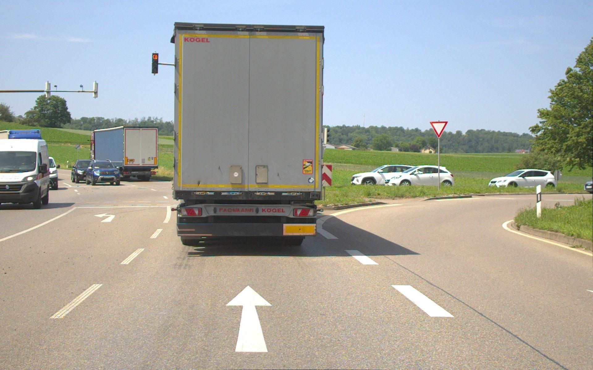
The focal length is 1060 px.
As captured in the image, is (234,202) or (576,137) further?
(576,137)

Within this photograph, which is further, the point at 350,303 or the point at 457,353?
the point at 350,303

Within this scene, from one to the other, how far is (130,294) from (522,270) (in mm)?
6672

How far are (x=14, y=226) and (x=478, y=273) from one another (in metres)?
14.1

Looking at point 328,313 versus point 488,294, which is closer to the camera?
point 328,313

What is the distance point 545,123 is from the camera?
75.8 m

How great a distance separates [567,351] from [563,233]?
14.6 metres

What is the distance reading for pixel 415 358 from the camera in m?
8.77

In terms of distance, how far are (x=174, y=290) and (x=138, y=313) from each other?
2304 millimetres

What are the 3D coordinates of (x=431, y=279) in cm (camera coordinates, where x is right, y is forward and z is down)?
(194, 1497, 138)

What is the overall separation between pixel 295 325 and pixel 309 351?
1395 mm

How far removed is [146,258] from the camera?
17.6 meters

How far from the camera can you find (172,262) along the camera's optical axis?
55.1ft

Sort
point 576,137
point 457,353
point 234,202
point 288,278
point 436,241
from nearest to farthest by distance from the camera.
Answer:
1. point 457,353
2. point 288,278
3. point 234,202
4. point 436,241
5. point 576,137

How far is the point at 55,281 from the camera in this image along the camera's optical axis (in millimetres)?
13912

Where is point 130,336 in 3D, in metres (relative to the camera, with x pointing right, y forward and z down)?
(-1.49, 9.62, 1.40)

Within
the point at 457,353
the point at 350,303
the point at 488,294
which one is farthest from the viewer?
the point at 488,294

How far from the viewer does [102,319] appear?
10.6 meters

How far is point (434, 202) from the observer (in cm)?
4165

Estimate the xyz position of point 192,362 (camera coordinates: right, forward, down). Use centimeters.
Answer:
(-81, 837, 142)

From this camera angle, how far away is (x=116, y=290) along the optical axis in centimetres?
1306

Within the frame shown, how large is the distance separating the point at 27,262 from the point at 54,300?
492 cm

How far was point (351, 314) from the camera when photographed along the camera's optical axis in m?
11.3
